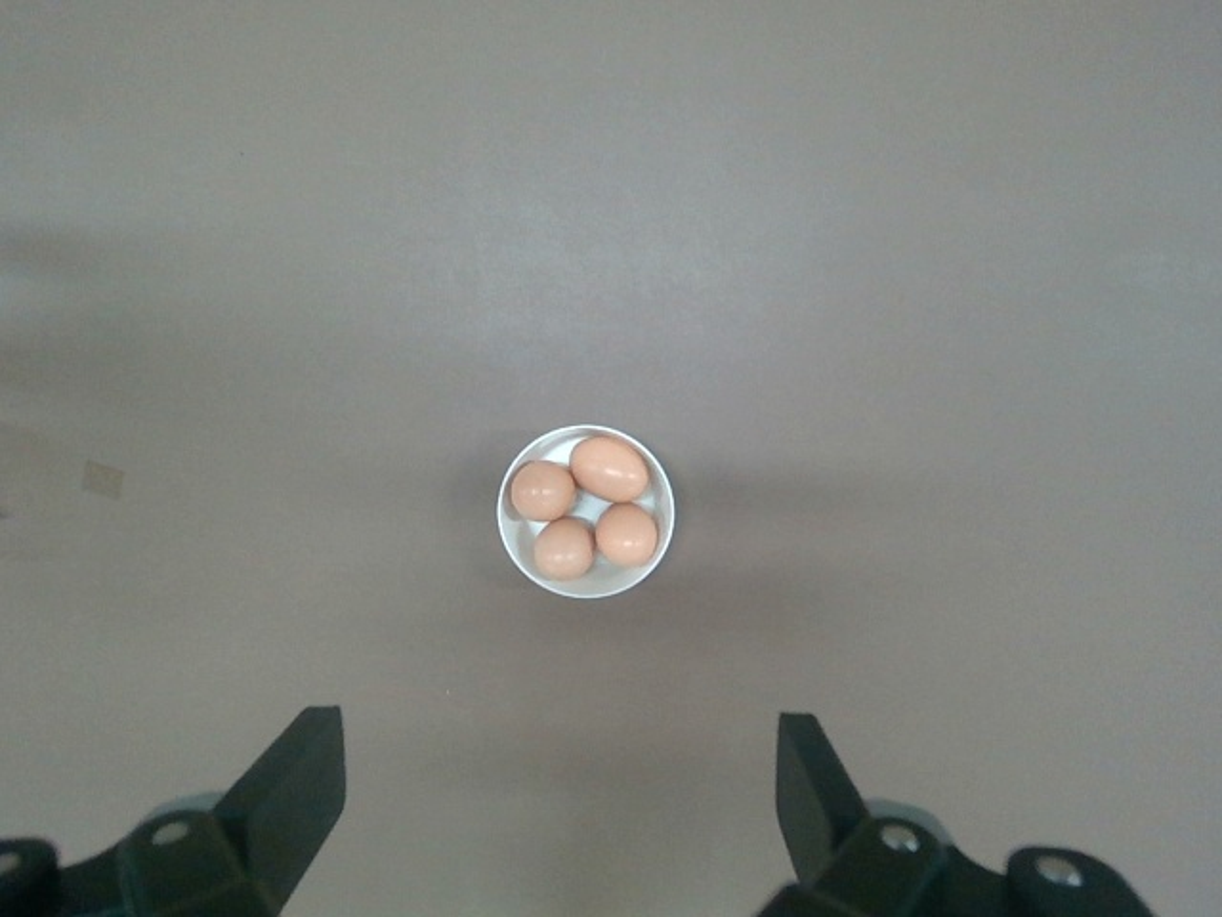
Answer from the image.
<question>For a 36 millimeters opening, is the brown egg at pixel (x=604, y=463) narrow enough?</question>
<answer>no</answer>
